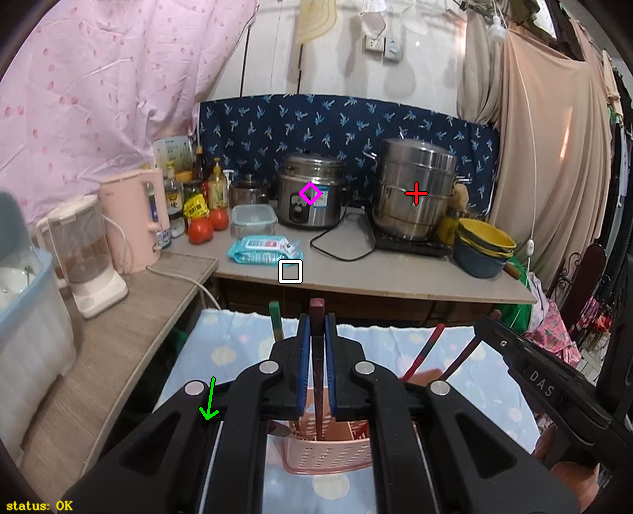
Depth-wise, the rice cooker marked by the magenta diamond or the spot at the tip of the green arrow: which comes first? the spot at the tip of the green arrow
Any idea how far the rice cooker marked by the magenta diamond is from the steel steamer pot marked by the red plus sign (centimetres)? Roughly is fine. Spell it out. thirty-five centimetres
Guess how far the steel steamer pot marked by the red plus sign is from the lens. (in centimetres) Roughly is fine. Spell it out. sixty-nine centimetres
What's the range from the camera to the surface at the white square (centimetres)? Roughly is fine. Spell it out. sixty-four centimetres
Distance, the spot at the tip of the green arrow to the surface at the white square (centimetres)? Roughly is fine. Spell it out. fifty-eight centimetres
